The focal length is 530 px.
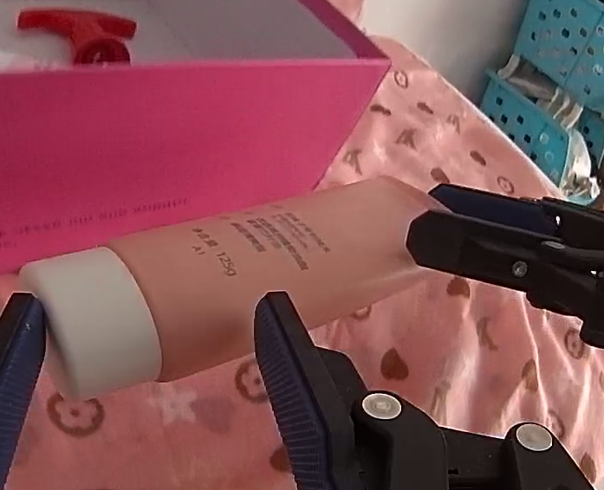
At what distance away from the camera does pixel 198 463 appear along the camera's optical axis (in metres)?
0.191

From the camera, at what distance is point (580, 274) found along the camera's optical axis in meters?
0.145

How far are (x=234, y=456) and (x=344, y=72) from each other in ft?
0.553

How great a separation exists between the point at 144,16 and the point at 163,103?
244mm

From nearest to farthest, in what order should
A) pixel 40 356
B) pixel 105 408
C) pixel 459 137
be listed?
pixel 40 356
pixel 105 408
pixel 459 137

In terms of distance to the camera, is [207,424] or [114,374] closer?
[114,374]

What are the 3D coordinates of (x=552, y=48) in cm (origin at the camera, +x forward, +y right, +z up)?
(81.4, 45.6, 31.0)

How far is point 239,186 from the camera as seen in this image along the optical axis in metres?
0.257

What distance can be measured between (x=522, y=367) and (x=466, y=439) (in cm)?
23.2

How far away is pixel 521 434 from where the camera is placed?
3.28 inches

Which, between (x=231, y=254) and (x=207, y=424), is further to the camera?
(x=207, y=424)

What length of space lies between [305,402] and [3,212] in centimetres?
14.4

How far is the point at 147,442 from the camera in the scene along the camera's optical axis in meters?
0.188

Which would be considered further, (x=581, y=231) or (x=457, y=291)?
(x=457, y=291)

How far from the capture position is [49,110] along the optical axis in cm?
15.1

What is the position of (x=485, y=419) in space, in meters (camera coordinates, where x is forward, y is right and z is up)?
(0.262, 0.101, -0.092)

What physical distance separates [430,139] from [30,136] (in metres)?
0.346

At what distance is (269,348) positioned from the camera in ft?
0.374

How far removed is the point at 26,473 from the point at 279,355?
4.64 inches

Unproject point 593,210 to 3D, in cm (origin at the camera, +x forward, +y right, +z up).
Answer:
(22.1, 13.6, 1.0)

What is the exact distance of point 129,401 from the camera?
196 millimetres

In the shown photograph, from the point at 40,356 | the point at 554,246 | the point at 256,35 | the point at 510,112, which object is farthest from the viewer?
the point at 510,112

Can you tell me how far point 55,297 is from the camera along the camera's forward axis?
0.112 m
